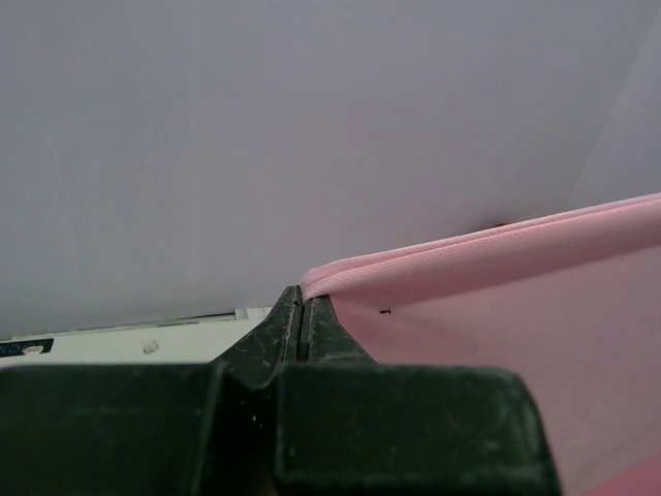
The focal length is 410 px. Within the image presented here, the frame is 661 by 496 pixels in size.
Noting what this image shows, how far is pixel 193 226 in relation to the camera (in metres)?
0.700

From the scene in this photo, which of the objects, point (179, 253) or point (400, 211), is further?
point (400, 211)

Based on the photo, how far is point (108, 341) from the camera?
68.9 cm

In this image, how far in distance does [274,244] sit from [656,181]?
2.398ft

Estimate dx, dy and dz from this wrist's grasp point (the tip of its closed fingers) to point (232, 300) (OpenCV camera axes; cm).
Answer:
(-17.4, 7.9, 66.1)

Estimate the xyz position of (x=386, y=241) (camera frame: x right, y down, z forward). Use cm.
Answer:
(13.3, -2.2, 84.4)

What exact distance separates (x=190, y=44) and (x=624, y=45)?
783mm

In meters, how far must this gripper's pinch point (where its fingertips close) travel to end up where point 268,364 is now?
0.069

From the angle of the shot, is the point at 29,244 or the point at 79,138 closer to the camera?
the point at 79,138

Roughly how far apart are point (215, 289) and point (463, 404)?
785 mm

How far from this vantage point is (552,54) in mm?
722

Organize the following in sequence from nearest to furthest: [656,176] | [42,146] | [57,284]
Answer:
1. [42,146]
2. [57,284]
3. [656,176]

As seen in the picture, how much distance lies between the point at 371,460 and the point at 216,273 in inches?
30.01

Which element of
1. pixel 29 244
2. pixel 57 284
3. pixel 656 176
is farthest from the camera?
pixel 656 176

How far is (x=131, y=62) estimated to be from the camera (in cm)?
54.3

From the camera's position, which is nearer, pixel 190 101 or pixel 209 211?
pixel 190 101

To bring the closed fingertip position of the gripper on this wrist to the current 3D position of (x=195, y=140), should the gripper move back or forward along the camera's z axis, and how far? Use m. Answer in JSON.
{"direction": "forward", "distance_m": 0.473}

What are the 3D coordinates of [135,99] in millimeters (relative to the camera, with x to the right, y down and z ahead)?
(-264, -215, 568)

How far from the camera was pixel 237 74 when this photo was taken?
1.942 ft

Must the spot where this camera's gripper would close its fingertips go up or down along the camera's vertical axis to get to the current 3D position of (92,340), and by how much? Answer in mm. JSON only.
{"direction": "down", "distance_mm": 134}

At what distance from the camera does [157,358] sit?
0.673 metres

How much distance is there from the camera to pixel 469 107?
732 millimetres

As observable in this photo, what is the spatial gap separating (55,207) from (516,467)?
2.364 ft

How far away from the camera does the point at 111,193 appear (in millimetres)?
625

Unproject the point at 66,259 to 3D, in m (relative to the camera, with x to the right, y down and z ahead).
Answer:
(-0.420, 0.013, 0.658)

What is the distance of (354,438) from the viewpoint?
1.21 inches

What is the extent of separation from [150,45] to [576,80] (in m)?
0.753
